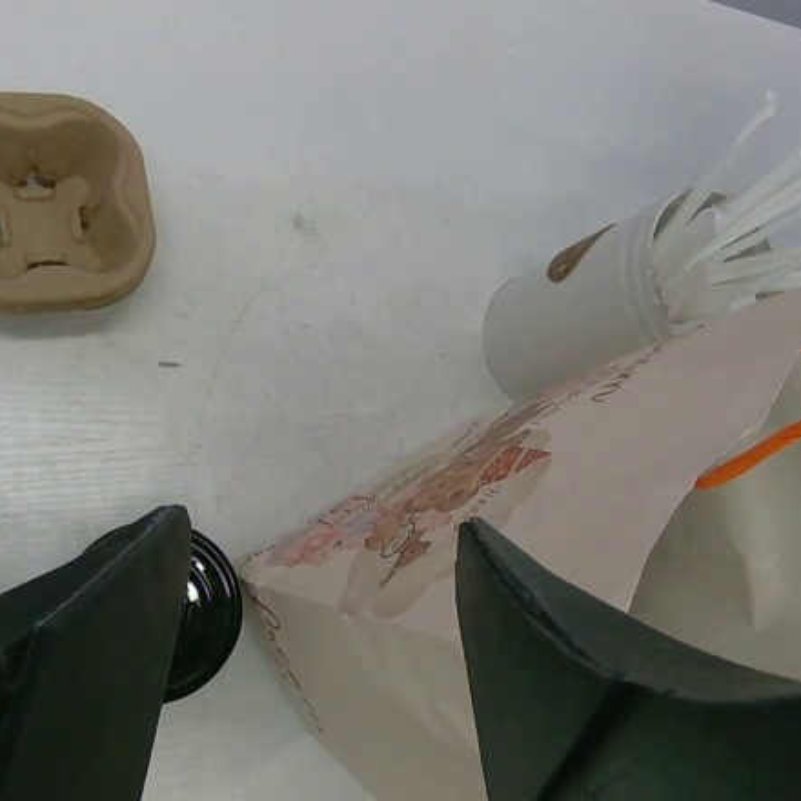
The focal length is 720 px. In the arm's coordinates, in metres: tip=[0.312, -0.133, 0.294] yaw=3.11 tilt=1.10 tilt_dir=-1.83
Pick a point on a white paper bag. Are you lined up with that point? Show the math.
White paper bag: at (579, 472)
Spot straight below the gripper: (142, 549)
Gap right in the image ~ 0.111 m
Gap up in the image ~ 0.024 m
Image right, in the arm's axes = (cos(yaw), sin(yaw)) = (cos(3.11), sin(3.11)) = (-1.000, 0.032)
Image up, in the arm's axes = (-sin(yaw), cos(yaw)) = (-0.032, -1.000)
Move = gap right * image right + gap up * image up = 0.111 * (-1.000, 0.032) + 0.024 * (-0.032, -1.000) = (-0.112, -0.020) m
Goal = tip + move = (0.312, -0.133) + (-0.112, -0.020) = (0.200, -0.153) m
Distance to move = sqrt((-0.112)**2 + (-0.020)**2) = 0.114 m
Lined up (within 0.02 m)? 0.114 >= 0.02, so no
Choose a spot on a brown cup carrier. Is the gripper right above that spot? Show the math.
Brown cup carrier: at (10, 199)
Spot straight below the gripper: (142, 549)
Gap right in the image ~ -0.083 m
Gap up in the image ~ 0.181 m
Image right, in the arm's axes = (cos(yaw), sin(yaw)) = (cos(3.11), sin(3.11)) = (-1.000, 0.032)
Image up, in the arm's axes = (-sin(yaw), cos(yaw)) = (-0.032, -1.000)
Move = gap right * image right + gap up * image up = -0.083 * (-1.000, 0.032) + 0.181 * (-0.032, -1.000) = (0.077, -0.184) m
Goal = tip + move = (0.312, -0.133) + (0.077, -0.184) = (0.389, -0.317) m
Distance to move = sqrt(0.077**2 + (-0.184)**2) = 0.199 m
Lined up (within 0.02 m)? 0.199 >= 0.02, so no
